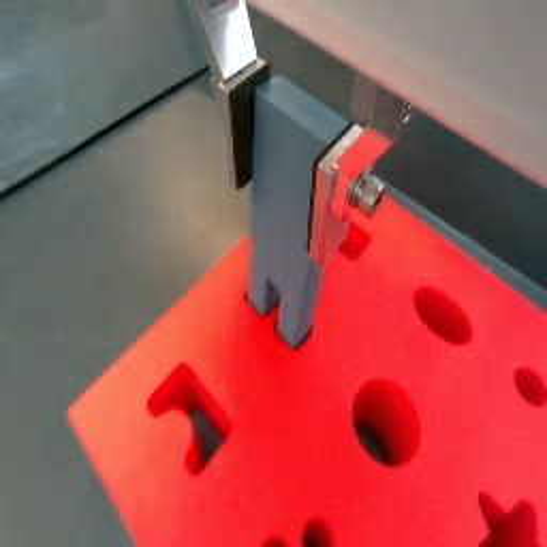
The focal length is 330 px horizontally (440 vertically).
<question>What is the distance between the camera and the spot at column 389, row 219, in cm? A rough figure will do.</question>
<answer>24 centimetres</answer>
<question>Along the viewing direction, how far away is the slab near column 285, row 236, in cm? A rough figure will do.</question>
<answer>15 centimetres</answer>
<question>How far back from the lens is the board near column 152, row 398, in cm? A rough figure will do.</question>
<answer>18 centimetres</answer>
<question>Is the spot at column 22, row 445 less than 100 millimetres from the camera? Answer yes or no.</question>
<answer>no</answer>
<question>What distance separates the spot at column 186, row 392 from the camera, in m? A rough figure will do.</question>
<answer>0.20 metres</answer>
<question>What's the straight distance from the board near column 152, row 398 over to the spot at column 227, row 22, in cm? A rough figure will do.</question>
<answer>14 centimetres</answer>
